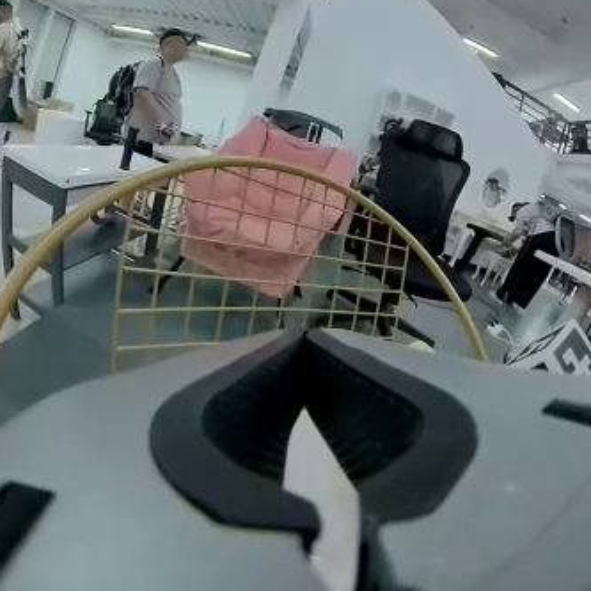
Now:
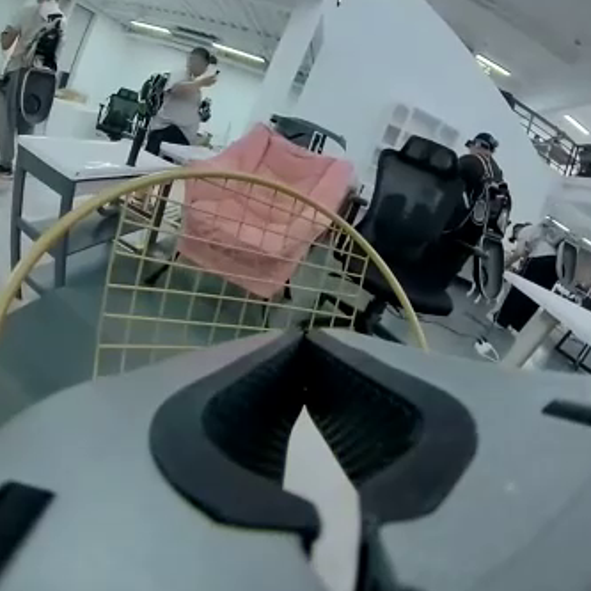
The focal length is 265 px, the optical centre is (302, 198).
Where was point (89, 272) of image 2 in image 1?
[88, 287]
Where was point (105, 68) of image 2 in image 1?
[89, 74]
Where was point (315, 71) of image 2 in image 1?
[303, 64]
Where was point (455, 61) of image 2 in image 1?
[444, 44]
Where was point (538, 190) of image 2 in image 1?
[535, 170]
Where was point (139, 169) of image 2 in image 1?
[133, 171]
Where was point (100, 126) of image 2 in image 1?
[88, 134]
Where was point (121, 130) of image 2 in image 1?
[110, 136]
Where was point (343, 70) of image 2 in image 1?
[333, 59]
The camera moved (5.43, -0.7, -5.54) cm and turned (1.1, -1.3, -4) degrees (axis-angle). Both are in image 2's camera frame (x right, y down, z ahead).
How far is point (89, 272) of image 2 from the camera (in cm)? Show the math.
In image 1: (88, 287)
Lens distortion: too large to triangulate
Estimated depth ≈ 100.8 cm
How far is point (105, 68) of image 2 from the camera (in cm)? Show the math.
In image 1: (89, 74)
Lens distortion: too large to triangulate
Estimated depth ≈ 460.1 cm
